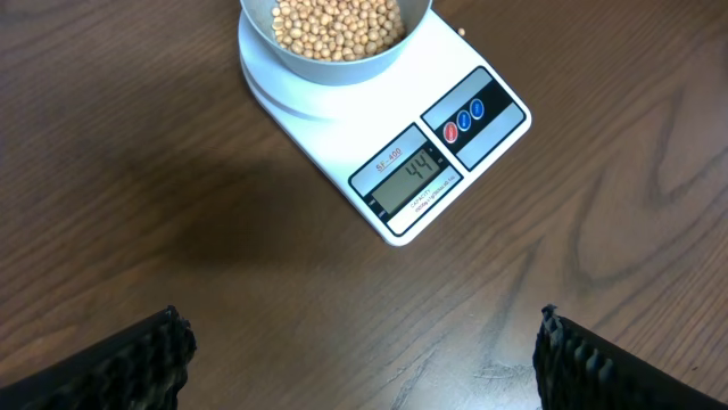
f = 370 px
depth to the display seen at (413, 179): 26.7 cm
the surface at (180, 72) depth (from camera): 29.8 cm
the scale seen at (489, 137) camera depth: 27.8 cm
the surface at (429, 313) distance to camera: 26.4 cm
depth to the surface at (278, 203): 27.7 cm
